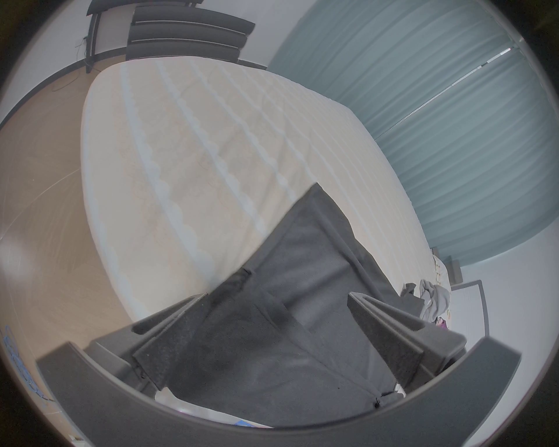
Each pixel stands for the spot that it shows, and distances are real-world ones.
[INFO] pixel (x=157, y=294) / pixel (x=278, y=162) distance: 23.5cm
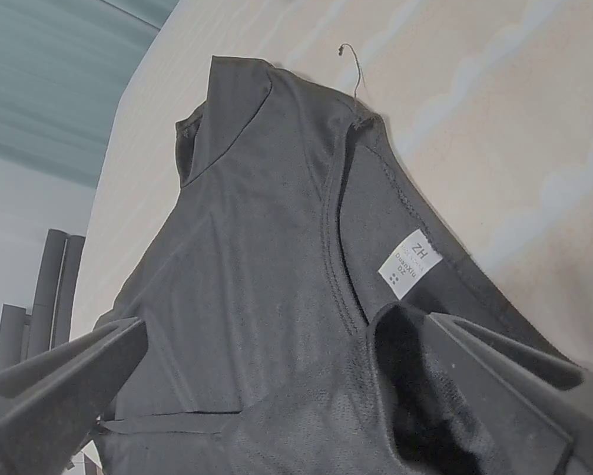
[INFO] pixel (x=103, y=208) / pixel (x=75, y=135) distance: 155.9cm
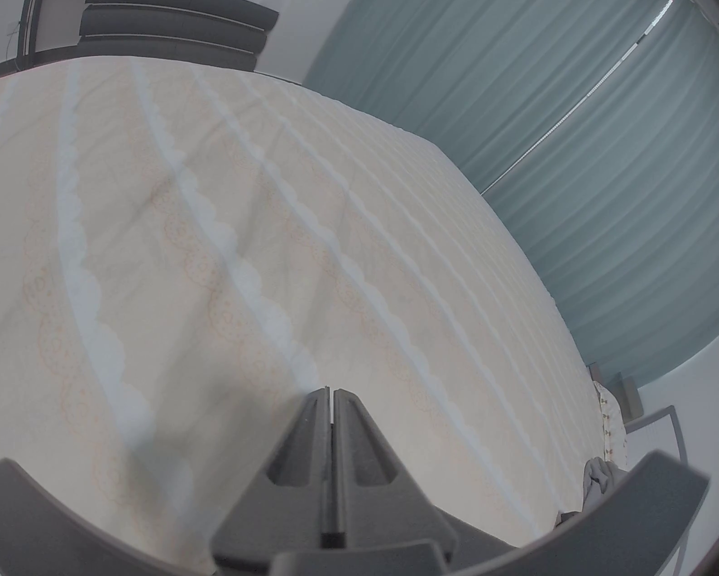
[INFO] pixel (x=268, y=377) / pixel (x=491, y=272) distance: 42.4cm
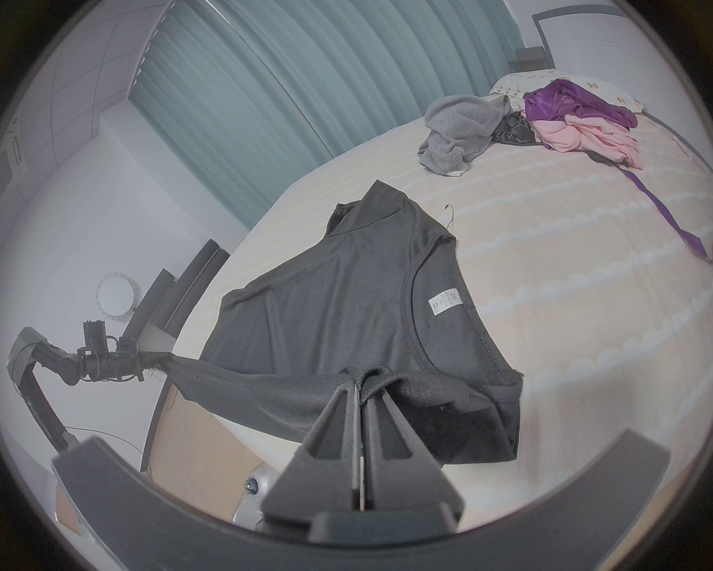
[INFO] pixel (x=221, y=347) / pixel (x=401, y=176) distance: 57.5cm
